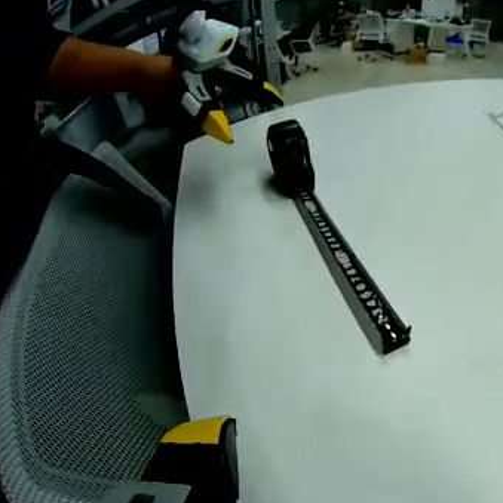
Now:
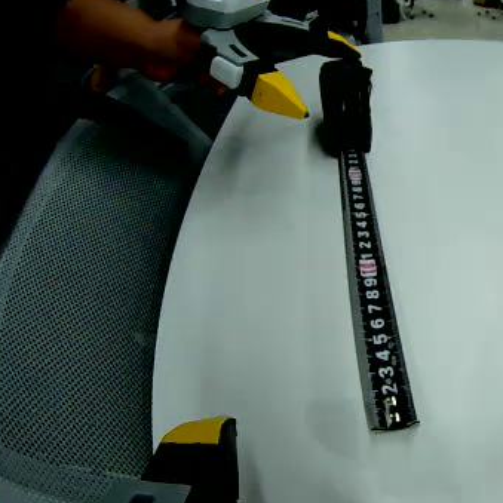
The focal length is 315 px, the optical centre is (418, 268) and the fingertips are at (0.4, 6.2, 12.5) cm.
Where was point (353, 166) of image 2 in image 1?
[307, 201]
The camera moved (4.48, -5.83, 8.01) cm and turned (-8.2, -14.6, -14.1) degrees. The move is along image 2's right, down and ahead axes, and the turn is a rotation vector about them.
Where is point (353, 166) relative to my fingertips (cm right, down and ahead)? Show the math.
In image 1: (307, 201)
Lens distortion: small
Without the rotation = (307, 201) rotated by (8.2, 14.6, 14.1) degrees = (413, 141)
Shift in x = 413 - 353 = 60 px
Pixels from centre = 413 - 418 = -5 px
Depth = (focal length * move right - pixels from centre * move ahead) / shift = (315 * 4.48 - (-5) * 8.01) / 60 = (1411.2 - (-40.05)) / 60 = 1451.25 / 60 = 24.2 cm
Right of the camera ~ -5.2 cm
Down from the camera ~ -8.3 cm
From the fingertips = (right, down, depth) - fingertips = (-5.2, -8.3, 24.2) - (0.4, 6.2, 12.5) = (-5.6, -14.5, 11.7) cm
Between the fingers? no
